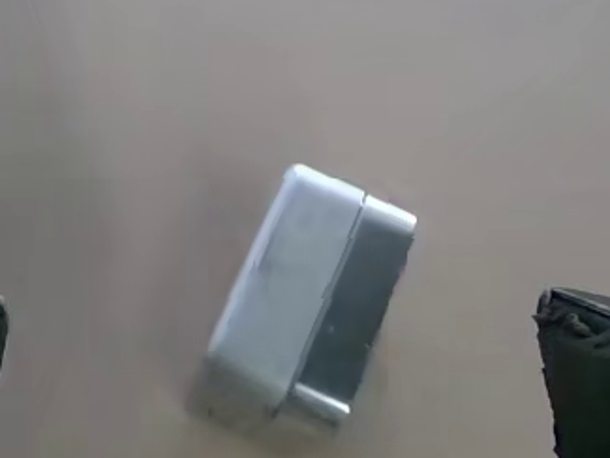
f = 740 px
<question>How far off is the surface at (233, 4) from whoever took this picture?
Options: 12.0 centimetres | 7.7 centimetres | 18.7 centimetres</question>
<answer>18.7 centimetres</answer>
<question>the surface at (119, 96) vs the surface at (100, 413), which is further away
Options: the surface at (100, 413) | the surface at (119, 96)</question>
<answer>the surface at (119, 96)</answer>
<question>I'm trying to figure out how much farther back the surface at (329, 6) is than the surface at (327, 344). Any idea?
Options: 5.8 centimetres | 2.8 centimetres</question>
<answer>5.8 centimetres</answer>
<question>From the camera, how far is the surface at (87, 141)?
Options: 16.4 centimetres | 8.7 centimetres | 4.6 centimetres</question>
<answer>16.4 centimetres</answer>
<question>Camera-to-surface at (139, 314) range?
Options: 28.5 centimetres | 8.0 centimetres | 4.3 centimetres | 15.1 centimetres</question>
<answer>15.1 centimetres</answer>
